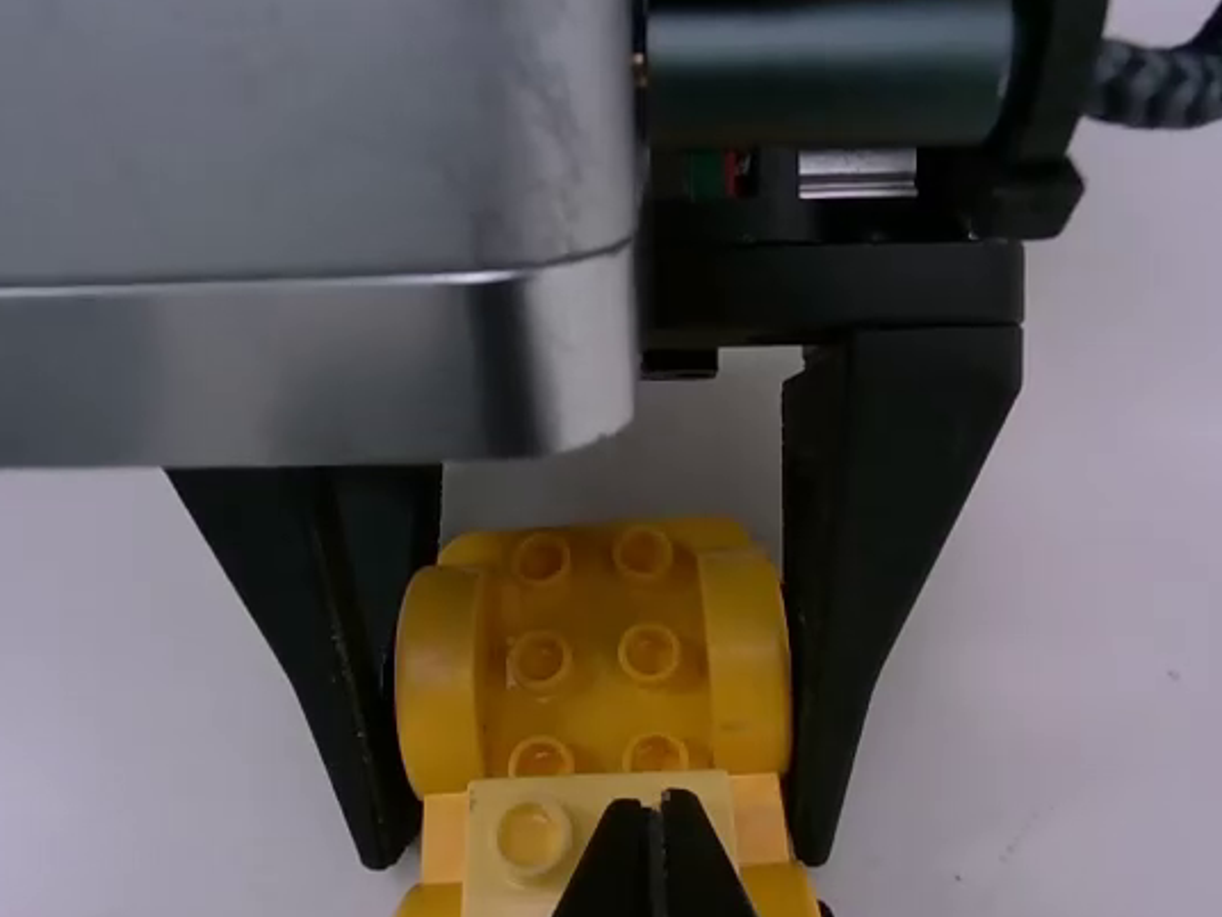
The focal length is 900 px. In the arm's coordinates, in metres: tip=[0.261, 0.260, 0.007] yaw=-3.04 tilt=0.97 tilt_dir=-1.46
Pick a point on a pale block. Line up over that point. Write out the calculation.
Pale block: at (511, 904)
Where the gripper would land: (658, 901)
Gap right in the picture ≈ -0.016 m
Gap up in the picture ≈ -0.005 m
Picture right, in the arm's axes = (cos(yaw), sin(yaw)) = (cos(-3.04), sin(-3.04)) = (-0.995, -0.101)
Picture up, in the arm's axes = (-sin(yaw), cos(yaw)) = (0.101, -0.995)
Move = gap right · picture right + gap up · picture up = -0.016 · (-0.995, -0.101) + (-0.005) · (0.101, -0.995) = (0.015, 0.007) m
Goal = tip + move = (0.261, 0.260) + (0.015, 0.007) = (0.276, 0.267) m
Distance to move = √(0.015² + 0.007²) = 0.017 m
Lined up to begin with (within 0.02 m)? 0.017 < 0.02, so yes
